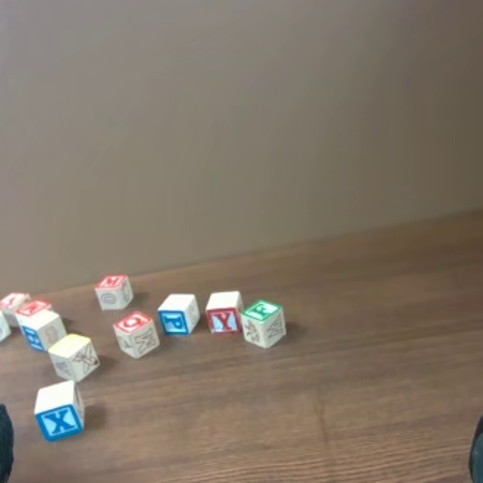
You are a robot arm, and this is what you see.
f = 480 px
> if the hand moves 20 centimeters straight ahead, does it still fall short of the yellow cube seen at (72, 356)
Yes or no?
Yes.
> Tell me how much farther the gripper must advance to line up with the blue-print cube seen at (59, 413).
About 21.1 centimeters along the axis.
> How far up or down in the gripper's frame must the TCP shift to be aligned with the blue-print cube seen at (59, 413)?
Shift 18.7 centimeters down.
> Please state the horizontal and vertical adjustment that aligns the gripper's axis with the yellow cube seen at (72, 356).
The gripper should go 15.5 centimeters left and 18.5 centimeters down.
